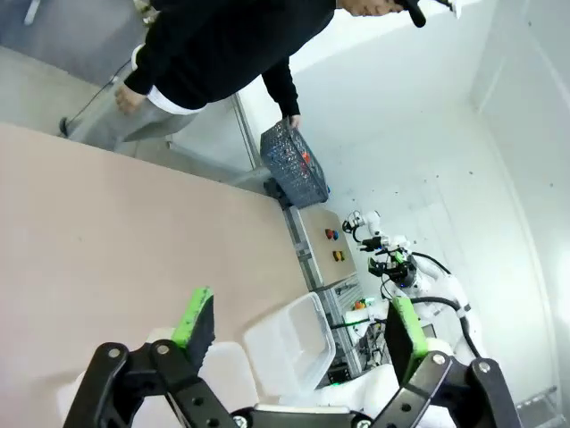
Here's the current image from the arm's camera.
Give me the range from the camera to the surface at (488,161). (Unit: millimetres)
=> 2569 mm
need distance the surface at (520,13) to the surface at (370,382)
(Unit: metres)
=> 2.369 m
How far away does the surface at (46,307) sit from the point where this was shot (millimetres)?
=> 332 mm
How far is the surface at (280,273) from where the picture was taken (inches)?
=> 40.1 in
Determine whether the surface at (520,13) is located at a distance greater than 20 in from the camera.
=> yes
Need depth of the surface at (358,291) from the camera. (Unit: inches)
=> 104.2 in
